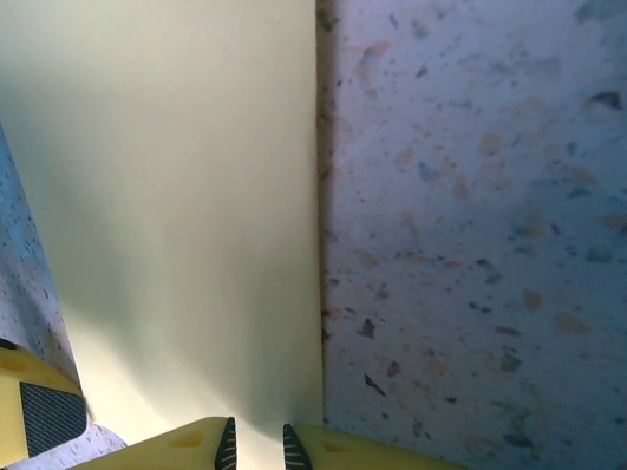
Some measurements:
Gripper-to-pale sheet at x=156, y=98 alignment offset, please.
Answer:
20 mm left, 63 mm up.
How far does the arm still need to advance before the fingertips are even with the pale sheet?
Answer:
19 mm.
